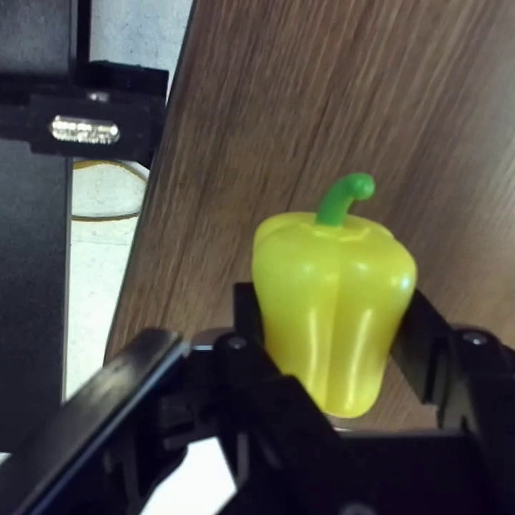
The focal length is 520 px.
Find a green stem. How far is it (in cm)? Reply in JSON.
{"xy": [352, 188], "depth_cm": 14.6}
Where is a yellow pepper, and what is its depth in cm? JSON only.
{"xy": [334, 267], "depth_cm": 14.0}
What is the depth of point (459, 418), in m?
0.106
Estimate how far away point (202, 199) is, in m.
0.219
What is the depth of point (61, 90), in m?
0.152
